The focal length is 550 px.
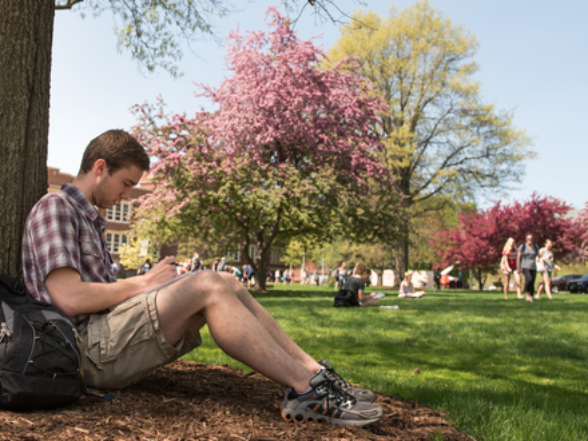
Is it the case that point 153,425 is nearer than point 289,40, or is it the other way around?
point 153,425

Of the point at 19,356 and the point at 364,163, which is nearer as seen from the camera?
the point at 19,356

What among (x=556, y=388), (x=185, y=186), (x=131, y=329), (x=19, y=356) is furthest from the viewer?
(x=185, y=186)

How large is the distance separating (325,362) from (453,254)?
4487 cm

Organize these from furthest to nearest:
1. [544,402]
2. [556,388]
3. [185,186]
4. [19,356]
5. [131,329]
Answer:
[185,186] → [556,388] → [544,402] → [131,329] → [19,356]

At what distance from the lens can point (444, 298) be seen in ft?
61.1

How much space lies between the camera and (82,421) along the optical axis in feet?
7.31

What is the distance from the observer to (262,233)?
70.1 feet

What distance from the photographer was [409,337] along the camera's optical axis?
24.6 ft

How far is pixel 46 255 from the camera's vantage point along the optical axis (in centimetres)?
247

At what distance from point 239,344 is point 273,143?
1808 centimetres

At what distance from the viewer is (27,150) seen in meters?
3.04

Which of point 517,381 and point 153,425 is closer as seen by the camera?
point 153,425

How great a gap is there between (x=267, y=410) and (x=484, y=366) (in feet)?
11.6

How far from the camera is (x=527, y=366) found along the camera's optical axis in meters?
5.77

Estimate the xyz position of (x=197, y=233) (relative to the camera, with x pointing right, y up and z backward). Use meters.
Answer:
(-3.70, -0.48, -20.90)

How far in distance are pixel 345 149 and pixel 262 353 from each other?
1833cm

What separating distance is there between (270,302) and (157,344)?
11.8 metres

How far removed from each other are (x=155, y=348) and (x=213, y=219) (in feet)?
58.6

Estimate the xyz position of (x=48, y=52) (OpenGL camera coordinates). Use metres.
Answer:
(-1.46, 1.00, -3.20)

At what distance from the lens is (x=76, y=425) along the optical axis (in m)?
2.18

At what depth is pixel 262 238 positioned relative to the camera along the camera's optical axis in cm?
2155

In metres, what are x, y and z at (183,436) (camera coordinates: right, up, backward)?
(-0.46, -0.89, -2.27)
